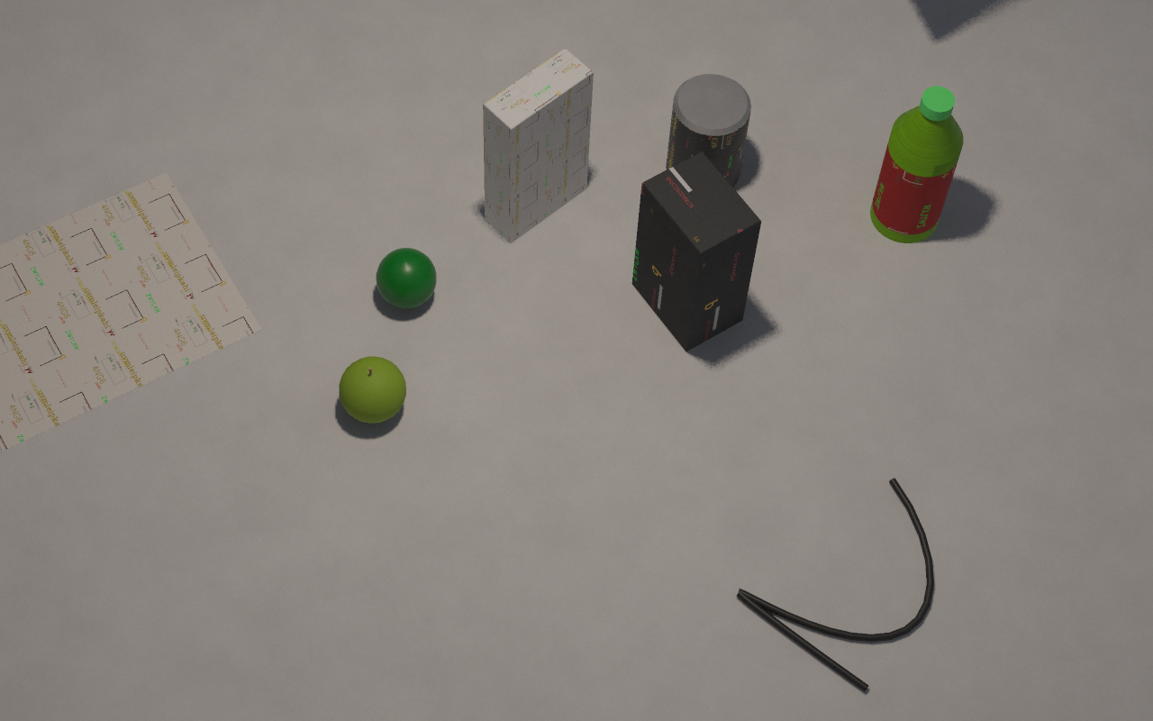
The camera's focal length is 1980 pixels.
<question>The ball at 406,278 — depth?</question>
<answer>1.83 m</answer>
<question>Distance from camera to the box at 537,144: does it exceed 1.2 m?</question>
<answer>yep</answer>
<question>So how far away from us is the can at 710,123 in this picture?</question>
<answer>1.86 m</answer>
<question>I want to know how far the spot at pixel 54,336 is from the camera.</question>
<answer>1.85 m</answer>
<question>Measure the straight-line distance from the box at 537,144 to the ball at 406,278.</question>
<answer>0.17 m</answer>
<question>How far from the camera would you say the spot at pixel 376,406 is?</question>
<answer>1.77 m</answer>
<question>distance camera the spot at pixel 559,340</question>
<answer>1.86 m</answer>
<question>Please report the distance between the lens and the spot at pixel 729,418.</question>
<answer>1.82 m</answer>
